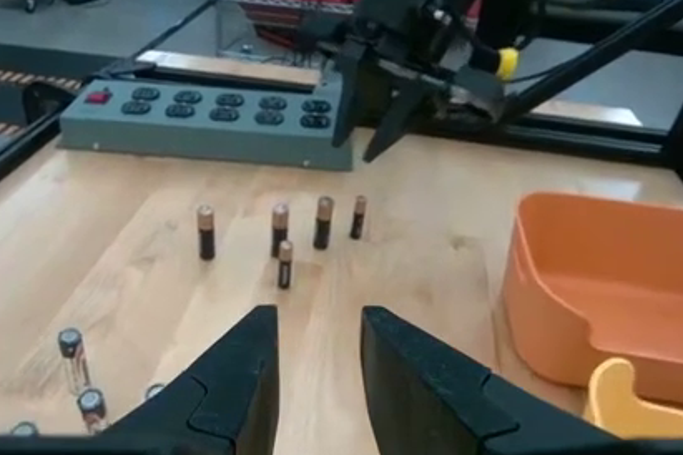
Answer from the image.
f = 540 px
### State the lateral offset of the yellow bin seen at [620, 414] with respect to the gripper tips. (in inches) Count right as positive.
7

### Find: distance between gripper tips and the dark battery seen at [324, 211]. (in inches)
15

### How far forward of the tool tip is the yellow bin, along the tool axis, in inches?
6

### How much up or down, in tool terms, separates the jaws' aim from the yellow bin, in inches? Positive means down.
6

